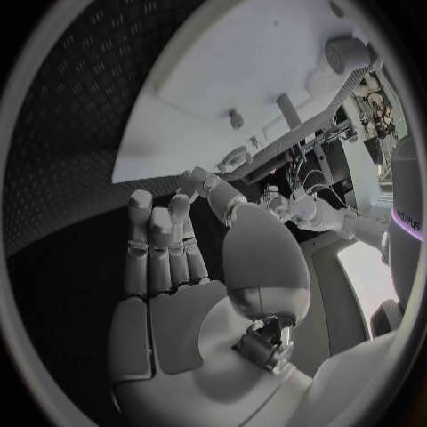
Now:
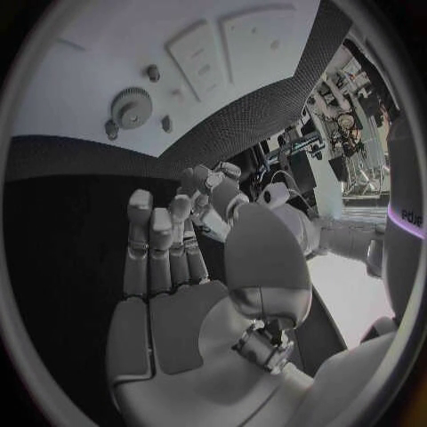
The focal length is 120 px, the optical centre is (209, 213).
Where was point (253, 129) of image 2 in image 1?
[294, 138]
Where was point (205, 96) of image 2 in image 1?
[270, 138]
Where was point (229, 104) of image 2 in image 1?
[281, 135]
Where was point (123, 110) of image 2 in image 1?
[231, 160]
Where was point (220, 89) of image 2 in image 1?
[279, 133]
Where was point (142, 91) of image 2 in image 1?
[242, 147]
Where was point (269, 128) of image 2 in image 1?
[306, 133]
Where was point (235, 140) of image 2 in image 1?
[280, 147]
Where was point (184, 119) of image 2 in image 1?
[254, 150]
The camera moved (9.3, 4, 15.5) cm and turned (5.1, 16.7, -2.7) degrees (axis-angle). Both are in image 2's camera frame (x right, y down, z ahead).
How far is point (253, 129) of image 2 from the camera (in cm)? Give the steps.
In image 1: (294, 138)
Lens distortion: too large to triangulate
Depth: about 40.5 cm
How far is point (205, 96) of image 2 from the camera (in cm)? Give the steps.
In image 1: (270, 138)
Lens distortion: too large to triangulate
Depth: about 18.1 cm
